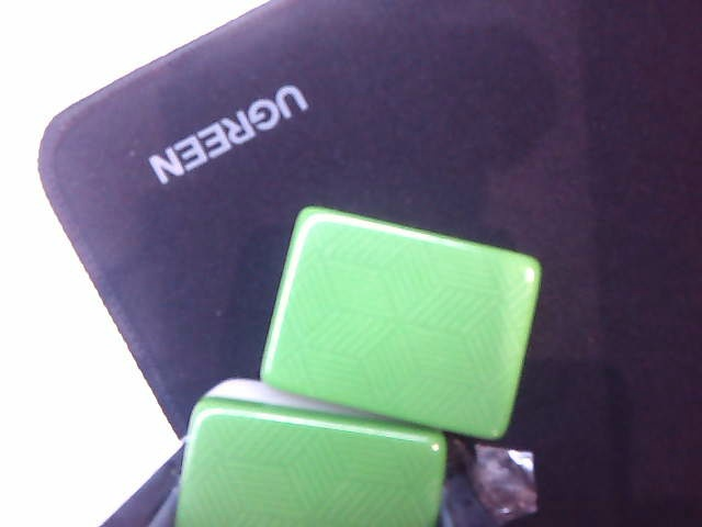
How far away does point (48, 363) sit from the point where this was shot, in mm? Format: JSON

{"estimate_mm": 109}

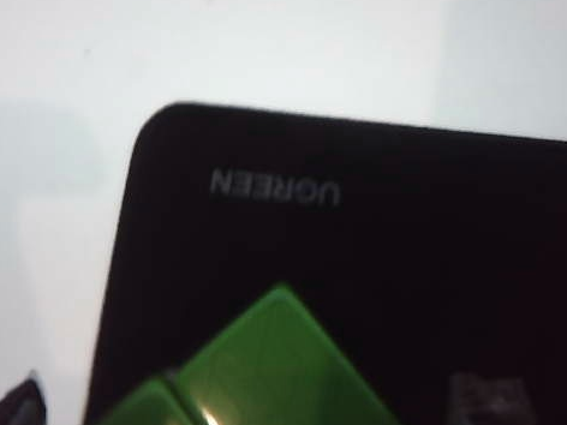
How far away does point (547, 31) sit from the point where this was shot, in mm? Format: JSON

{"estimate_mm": 154}

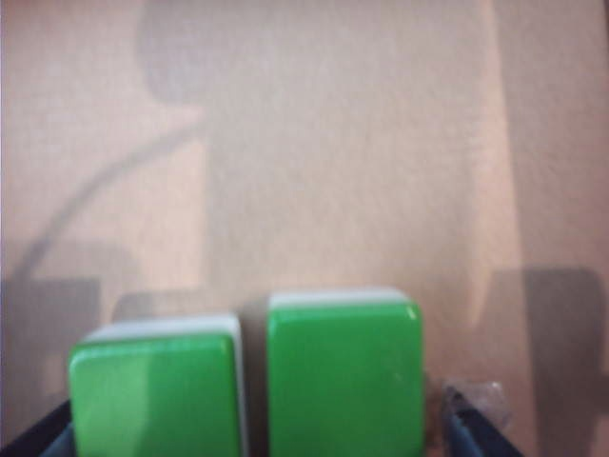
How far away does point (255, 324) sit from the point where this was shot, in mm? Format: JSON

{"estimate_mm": 107}

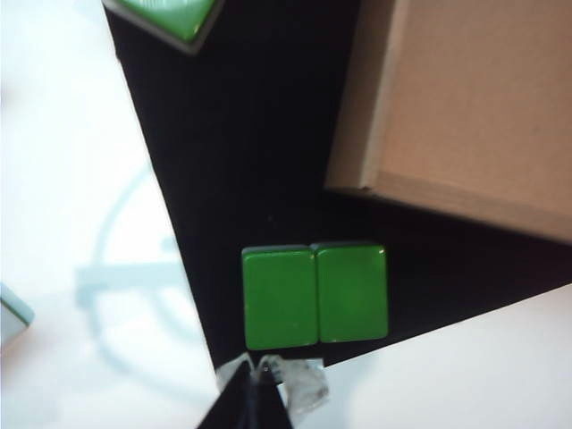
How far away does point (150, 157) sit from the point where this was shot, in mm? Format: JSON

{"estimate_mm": 193}

